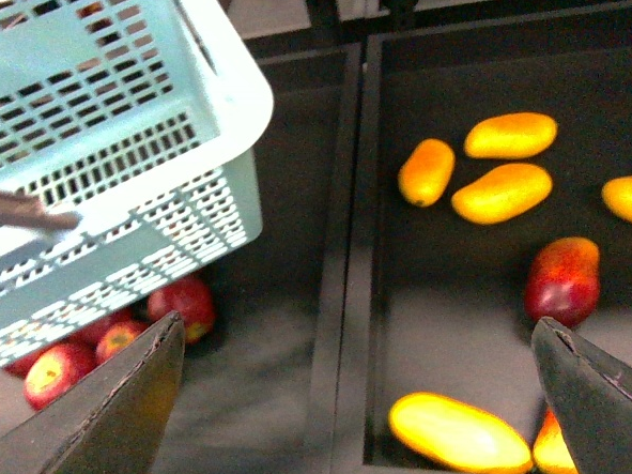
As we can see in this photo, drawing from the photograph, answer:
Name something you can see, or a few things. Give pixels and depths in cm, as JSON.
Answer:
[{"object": "mango", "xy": [561, 280], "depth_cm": 41.7}]

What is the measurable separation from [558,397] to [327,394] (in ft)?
1.081

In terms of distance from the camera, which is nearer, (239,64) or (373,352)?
(239,64)

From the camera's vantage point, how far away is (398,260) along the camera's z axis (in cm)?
53.1

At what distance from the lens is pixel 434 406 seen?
0.373 m

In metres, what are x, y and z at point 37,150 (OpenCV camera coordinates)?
(-0.298, -0.093, 0.457)

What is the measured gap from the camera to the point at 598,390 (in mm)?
78

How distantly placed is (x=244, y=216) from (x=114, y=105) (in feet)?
0.775

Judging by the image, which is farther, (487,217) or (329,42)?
(329,42)

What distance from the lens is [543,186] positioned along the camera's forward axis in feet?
1.683

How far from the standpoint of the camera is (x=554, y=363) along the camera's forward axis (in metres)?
0.091

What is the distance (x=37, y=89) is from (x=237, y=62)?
29.8 cm

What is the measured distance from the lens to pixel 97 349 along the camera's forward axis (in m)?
0.480

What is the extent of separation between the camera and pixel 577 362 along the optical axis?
3.27 inches

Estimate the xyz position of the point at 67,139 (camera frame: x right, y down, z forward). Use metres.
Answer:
(-0.266, -0.105, 0.458)

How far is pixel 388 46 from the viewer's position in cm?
75.9

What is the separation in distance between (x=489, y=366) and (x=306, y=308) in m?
0.210

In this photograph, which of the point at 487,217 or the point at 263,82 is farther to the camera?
the point at 487,217
